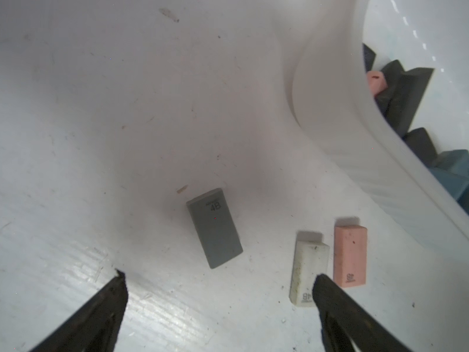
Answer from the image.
Would you need to add to the pink eraser at (350, 251)'s x-coordinate to reach the centre's x?
no

Which direction should a lid resting on the grey eraser at (214, 227) be shifted in the image to cover the white eraser at (306, 267) instead, left or right?
right

Of the grey eraser at (214, 227) or the white eraser at (306, 267), which would a left-moving sweep hit last?
the grey eraser

